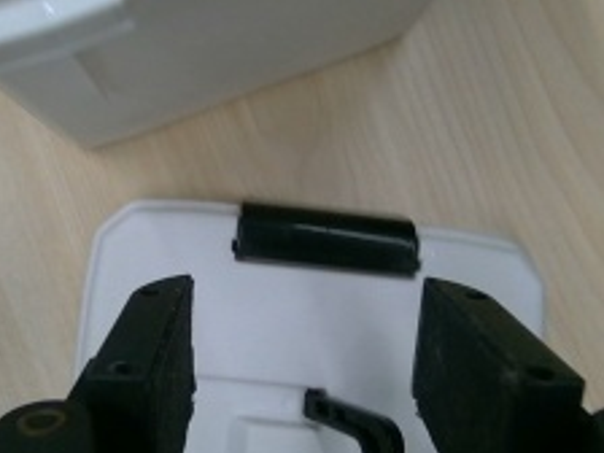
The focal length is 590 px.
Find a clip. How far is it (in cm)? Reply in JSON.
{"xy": [327, 238], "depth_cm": 21.7}
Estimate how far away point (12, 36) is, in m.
0.112
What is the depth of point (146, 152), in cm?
24.5
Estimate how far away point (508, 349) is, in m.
0.077
